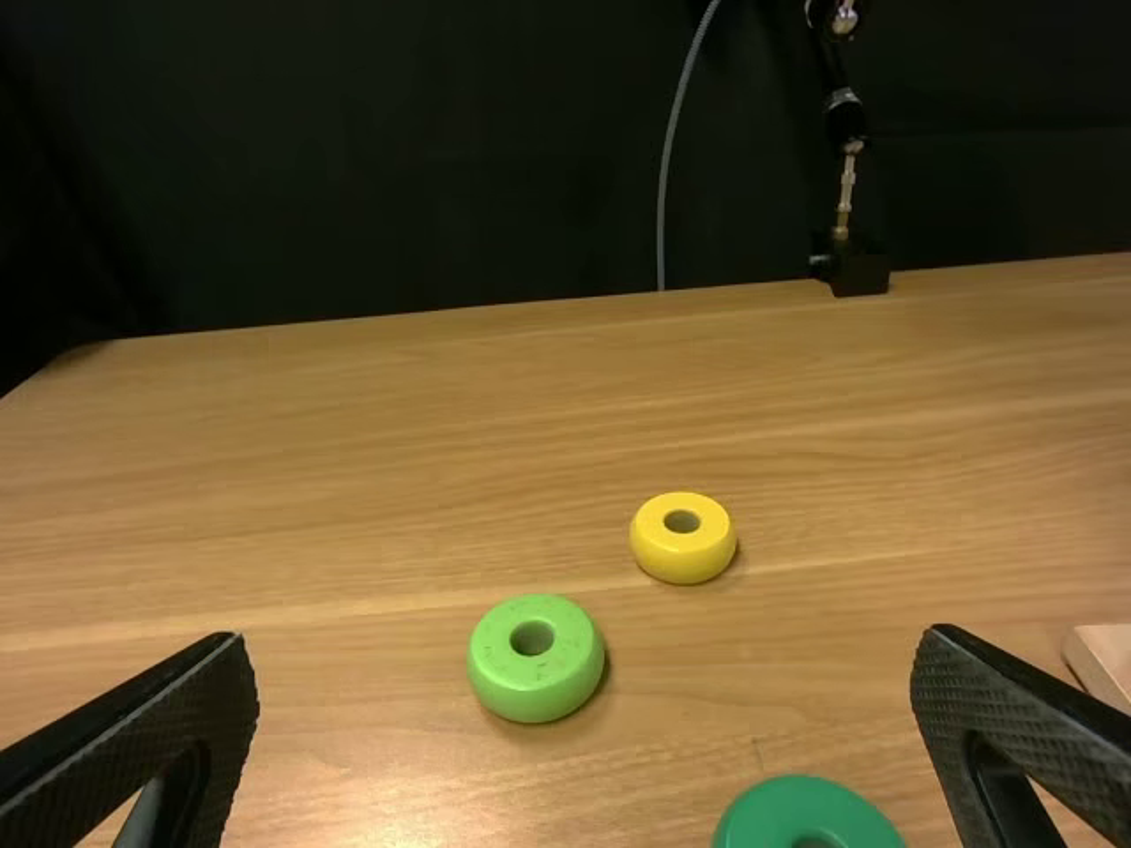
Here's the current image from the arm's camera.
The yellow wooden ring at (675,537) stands 2.0 centimeters high.
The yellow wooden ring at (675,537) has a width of 4.7 centimeters.
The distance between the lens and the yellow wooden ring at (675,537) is 30.7 centimeters.
